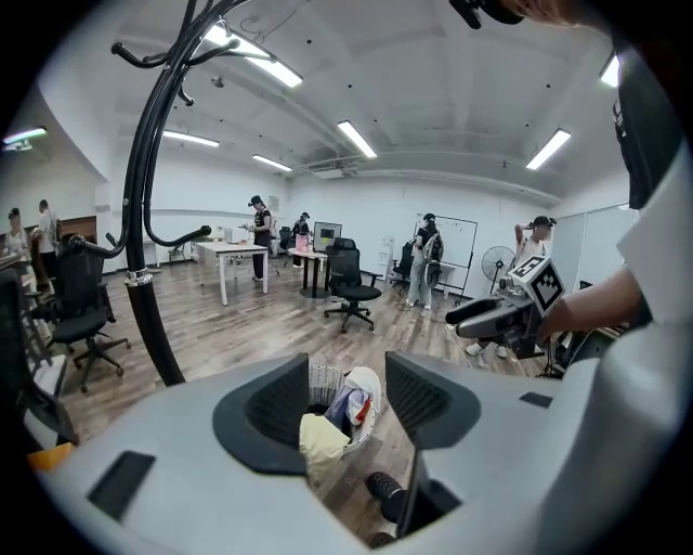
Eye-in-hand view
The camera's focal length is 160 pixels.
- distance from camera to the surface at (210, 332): 134.9 cm.
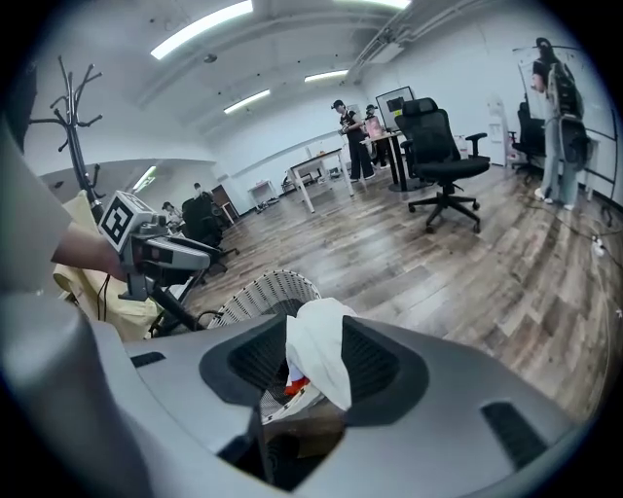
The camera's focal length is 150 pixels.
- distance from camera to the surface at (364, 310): 68.0 cm.
